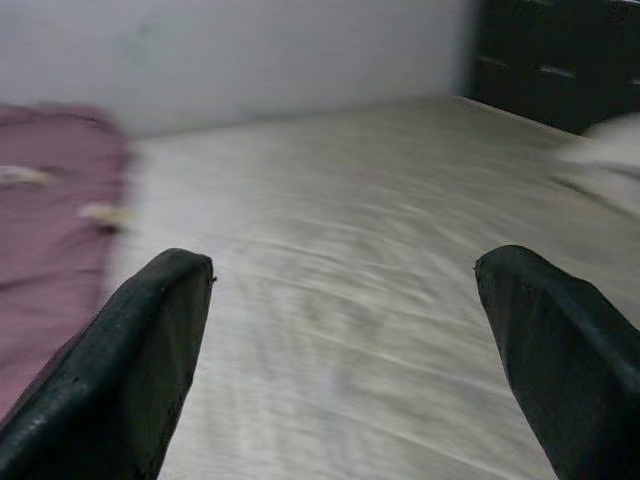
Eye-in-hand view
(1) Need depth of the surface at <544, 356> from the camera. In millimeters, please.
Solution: 75 mm
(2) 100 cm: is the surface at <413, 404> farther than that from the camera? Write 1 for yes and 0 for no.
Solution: 0
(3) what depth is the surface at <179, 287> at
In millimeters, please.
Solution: 79 mm
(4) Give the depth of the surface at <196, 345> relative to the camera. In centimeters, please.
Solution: 9.2 cm
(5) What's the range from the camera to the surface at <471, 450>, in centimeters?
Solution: 42.0 cm
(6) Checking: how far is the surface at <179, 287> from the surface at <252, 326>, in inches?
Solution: 21.1 in
